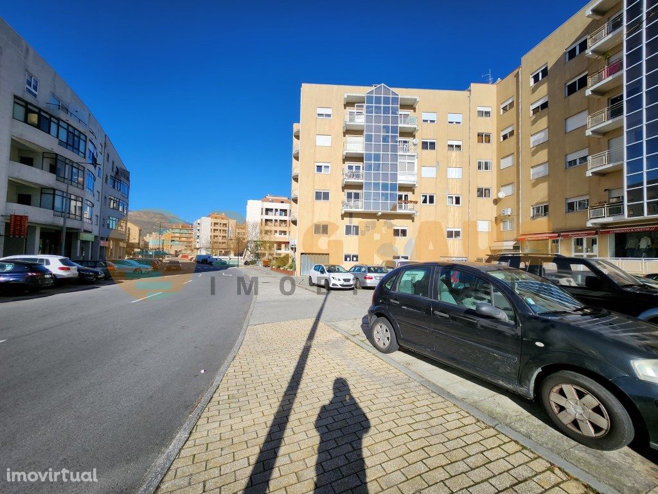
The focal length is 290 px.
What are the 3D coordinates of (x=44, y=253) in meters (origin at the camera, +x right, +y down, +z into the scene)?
(-27.33, 0.59, 28.23)

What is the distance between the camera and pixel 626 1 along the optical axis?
715 inches

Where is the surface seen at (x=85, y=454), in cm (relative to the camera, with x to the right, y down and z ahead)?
(-215, 183, 259)

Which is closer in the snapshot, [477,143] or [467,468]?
[467,468]

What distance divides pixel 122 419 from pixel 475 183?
113ft

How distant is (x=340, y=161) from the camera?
32125mm

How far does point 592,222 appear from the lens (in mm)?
19875

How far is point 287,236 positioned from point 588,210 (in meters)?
66.0

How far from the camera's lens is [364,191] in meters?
31.2

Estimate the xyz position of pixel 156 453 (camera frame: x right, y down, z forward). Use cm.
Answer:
(-154, 184, 262)

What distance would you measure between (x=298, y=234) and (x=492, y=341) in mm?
28536

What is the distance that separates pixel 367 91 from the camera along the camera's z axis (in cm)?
3203

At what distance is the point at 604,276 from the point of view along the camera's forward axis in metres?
5.67

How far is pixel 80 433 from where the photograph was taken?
2908 millimetres

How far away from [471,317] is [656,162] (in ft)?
72.5

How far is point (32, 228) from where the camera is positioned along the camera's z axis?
23750 mm

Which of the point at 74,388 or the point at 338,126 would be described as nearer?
the point at 74,388

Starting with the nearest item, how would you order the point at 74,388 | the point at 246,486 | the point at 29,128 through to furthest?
the point at 246,486 < the point at 74,388 < the point at 29,128

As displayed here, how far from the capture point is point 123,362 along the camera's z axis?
490cm

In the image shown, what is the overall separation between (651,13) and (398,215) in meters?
21.0

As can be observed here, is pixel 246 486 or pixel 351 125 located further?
pixel 351 125

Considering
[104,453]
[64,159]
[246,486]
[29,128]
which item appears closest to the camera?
[246,486]

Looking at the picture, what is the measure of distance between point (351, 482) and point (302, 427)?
33.4 inches
